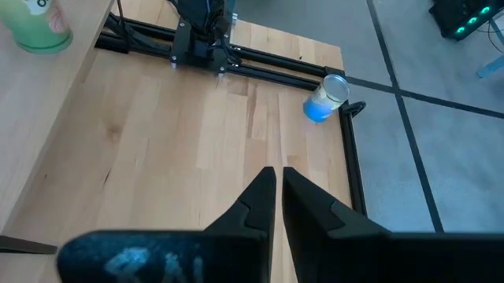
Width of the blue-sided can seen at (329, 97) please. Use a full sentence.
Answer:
A grasp on the blue-sided can seen at (329, 97) requires a jaw opening of about 6.3 centimeters.
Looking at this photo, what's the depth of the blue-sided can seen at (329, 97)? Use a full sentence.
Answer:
The depth at the blue-sided can seen at (329, 97) is 53.7 centimeters.
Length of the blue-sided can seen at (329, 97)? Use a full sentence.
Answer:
The longest visible dimension of the blue-sided can seen at (329, 97) is 11.6 centimeters.
